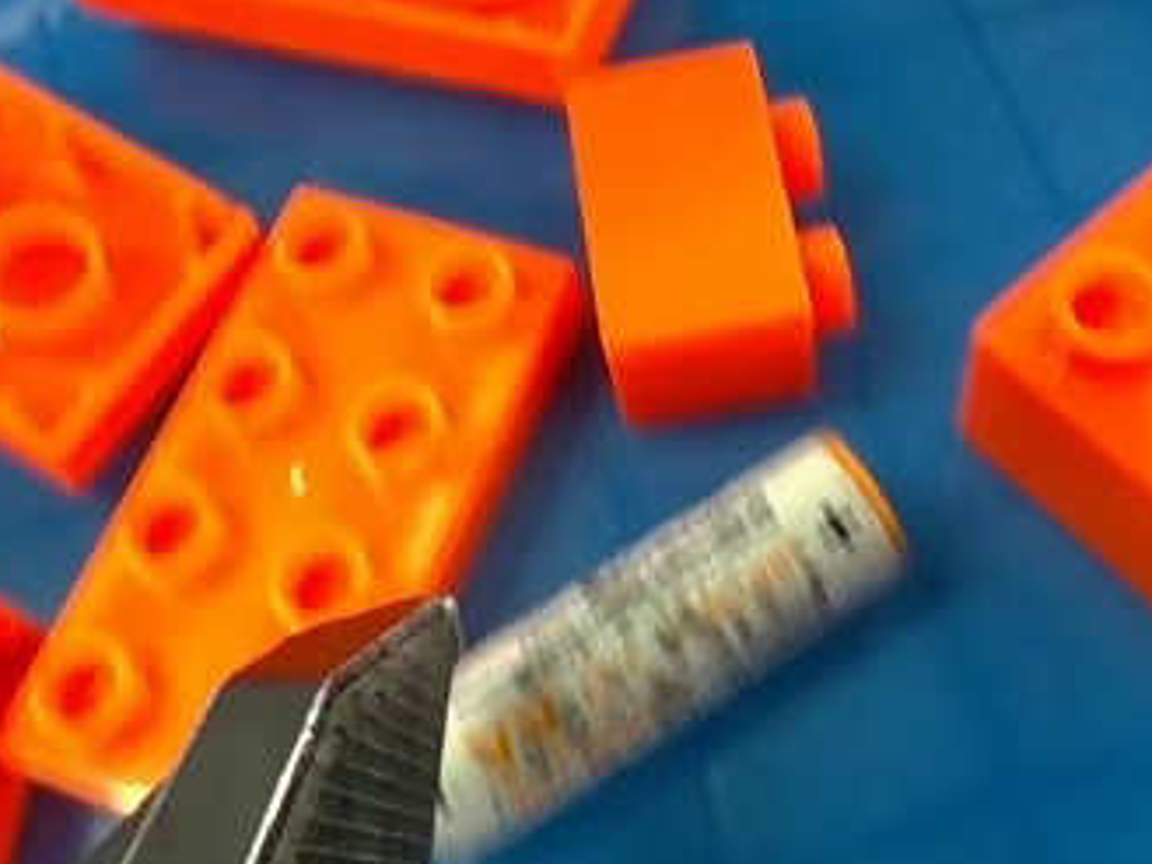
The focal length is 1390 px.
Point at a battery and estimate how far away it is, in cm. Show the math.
Pixel: (663, 631)
Edge pixels: (596, 574), (694, 720)
Apparent size = √((694 - 596)² + (720 - 574)²) = 176 px
Physical size ≈ 1.4 cm
Distance from the camera = focal length × physical size / apparent size = 1390 × 1.4 / 176 = 11.1 cm
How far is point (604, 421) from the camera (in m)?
0.127
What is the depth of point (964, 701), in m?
0.116
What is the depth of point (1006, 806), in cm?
11.2
